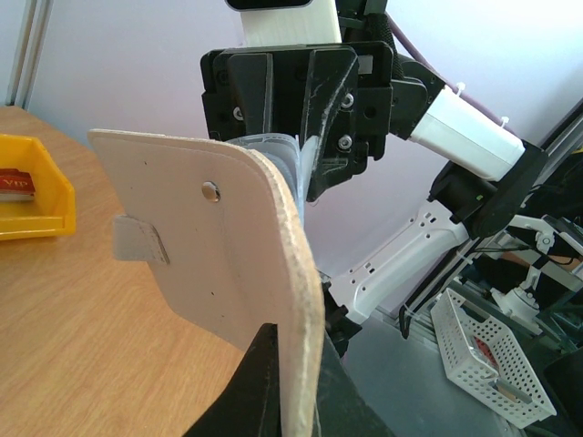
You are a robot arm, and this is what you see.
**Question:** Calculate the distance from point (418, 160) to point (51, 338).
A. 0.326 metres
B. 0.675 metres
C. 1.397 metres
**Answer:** B

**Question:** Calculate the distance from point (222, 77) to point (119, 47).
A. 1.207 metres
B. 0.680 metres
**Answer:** B

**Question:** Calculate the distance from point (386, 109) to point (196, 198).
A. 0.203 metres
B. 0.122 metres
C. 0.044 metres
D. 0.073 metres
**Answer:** B

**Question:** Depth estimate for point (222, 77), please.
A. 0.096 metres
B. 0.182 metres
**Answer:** B

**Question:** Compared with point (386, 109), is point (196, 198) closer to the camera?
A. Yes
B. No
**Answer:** A

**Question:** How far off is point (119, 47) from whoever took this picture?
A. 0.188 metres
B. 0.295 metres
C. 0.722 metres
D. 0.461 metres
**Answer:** C

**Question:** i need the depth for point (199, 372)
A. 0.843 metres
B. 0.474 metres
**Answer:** B

